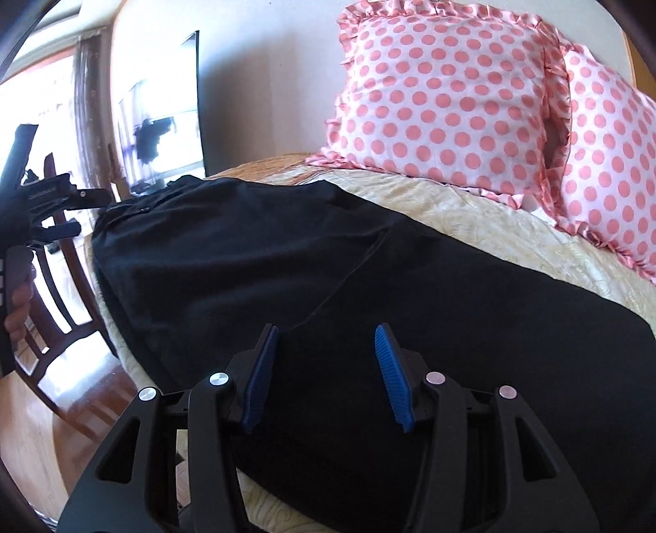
**Question:** What's the distance from my viewpoint to pixel (325, 361)? Roughly is fine.
**Answer:** 119 millimetres

**Question:** Depth of pixel (262, 359) from the viewer? Roughly is fine.
**Answer:** 91 millimetres

**Question:** I'd like to know how much farther pixel (125, 185) is than pixel (132, 277) from where the camera is. Roughly is fine.
**Answer:** 1301 millimetres

**Question:** Please compute the straight-line distance between pixel (325, 361) and pixel (125, 185). Roughly is fine.
**Answer:** 2215 millimetres

**Question:** Which one's nearer, pixel (225, 364) or pixel (300, 82)?
**Answer:** pixel (225, 364)

